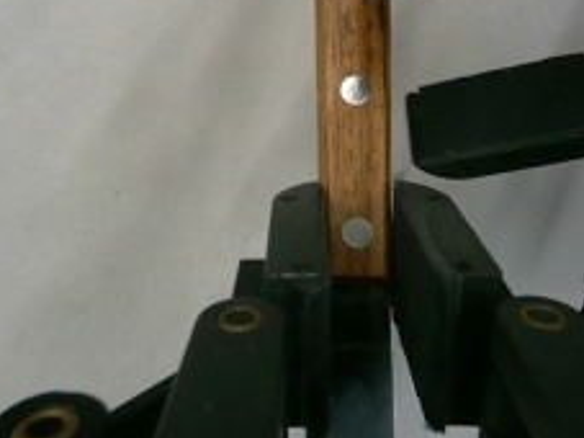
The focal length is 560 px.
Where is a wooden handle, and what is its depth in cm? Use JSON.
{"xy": [351, 14], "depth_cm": 9.3}
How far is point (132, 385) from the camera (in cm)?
15.4
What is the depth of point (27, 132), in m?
0.17
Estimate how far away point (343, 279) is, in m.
0.09
